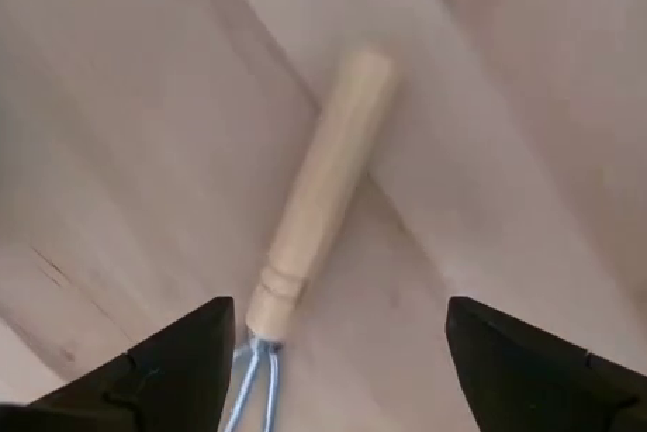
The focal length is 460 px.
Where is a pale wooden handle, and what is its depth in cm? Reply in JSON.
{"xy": [332, 169], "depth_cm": 13.1}
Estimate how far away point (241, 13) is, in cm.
13.6
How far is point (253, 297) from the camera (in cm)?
14.8
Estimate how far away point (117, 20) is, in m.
0.138
